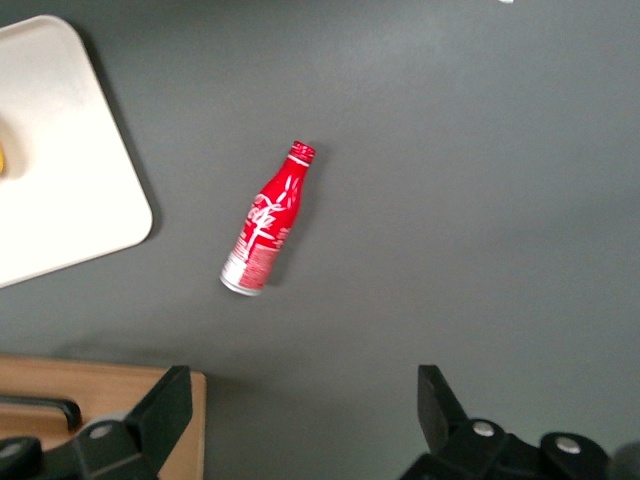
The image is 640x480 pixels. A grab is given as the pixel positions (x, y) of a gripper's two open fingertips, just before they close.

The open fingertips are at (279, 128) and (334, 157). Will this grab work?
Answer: No

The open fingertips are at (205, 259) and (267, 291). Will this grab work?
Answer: No

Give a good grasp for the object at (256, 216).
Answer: [[243, 205], [298, 231]]

